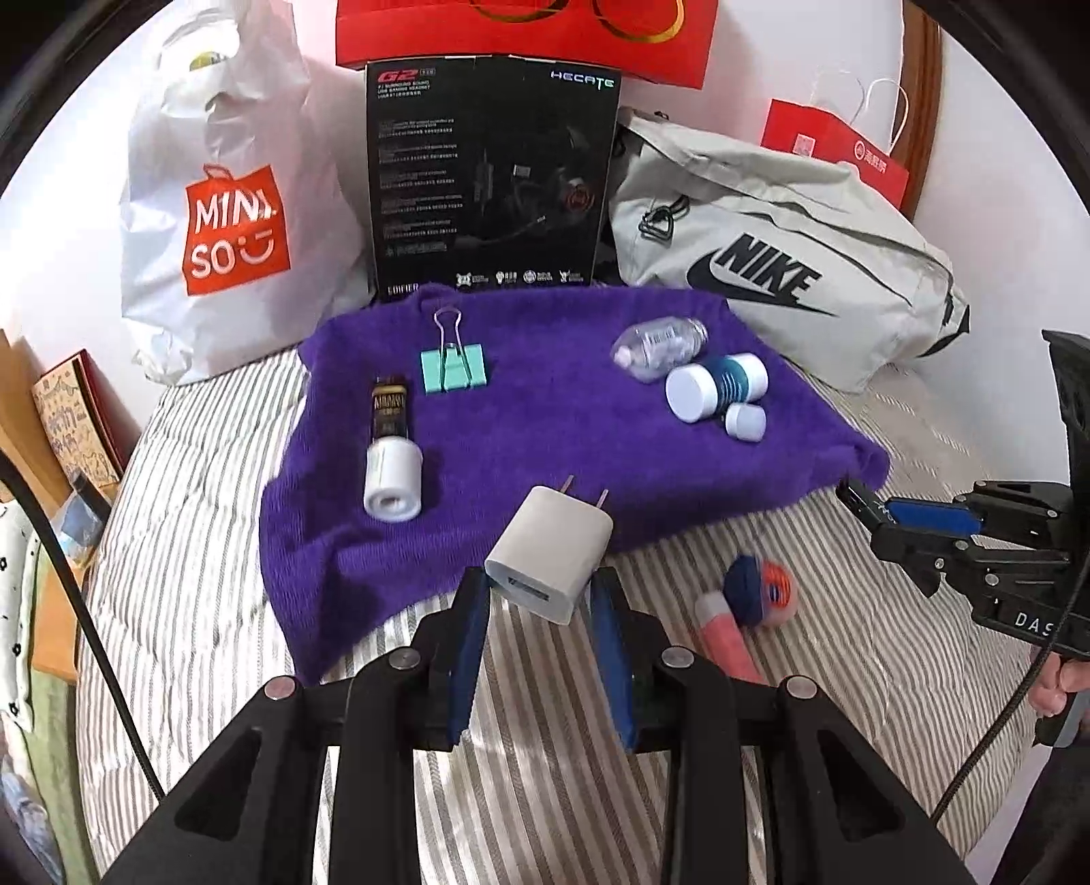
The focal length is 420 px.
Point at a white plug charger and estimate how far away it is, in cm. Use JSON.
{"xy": [550, 552], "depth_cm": 10.4}
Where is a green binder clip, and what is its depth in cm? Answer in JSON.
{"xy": [455, 367], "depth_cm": 26.2}
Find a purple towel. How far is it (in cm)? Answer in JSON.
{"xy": [546, 435], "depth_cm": 24.6}
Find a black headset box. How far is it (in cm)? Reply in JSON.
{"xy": [488, 176], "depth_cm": 28.0}
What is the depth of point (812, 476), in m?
0.211
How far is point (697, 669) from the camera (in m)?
0.072
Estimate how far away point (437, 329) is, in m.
0.287
